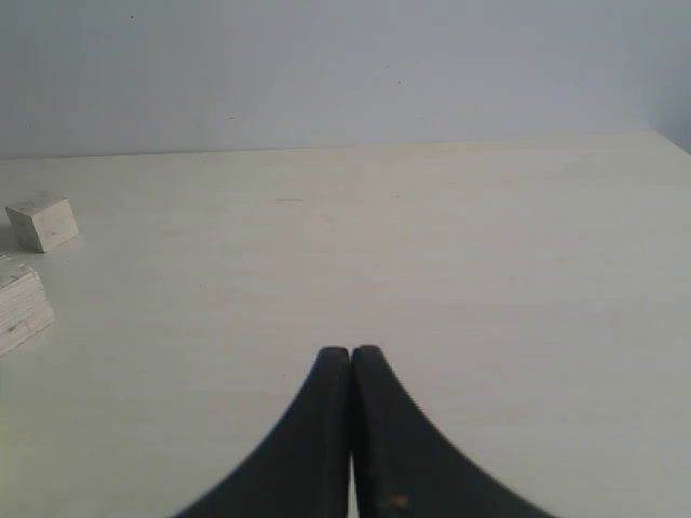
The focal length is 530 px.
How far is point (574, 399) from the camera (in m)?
0.34
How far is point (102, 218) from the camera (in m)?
0.55
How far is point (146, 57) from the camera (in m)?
0.62
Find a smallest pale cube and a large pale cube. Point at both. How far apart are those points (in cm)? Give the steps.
Smallest pale cube: pixel (41, 220), depth: about 48.7 cm
Large pale cube: pixel (25, 307), depth: about 39.1 cm
Offset in the image plane: about 7.9 cm
Depth offset = 48.7 - 39.1 = 9.6 cm
Straight-line distance = sqrt(offset in the image plane^2 + depth offset^2) = sqrt(7.9^2 + 9.6^2) = 12.4 cm
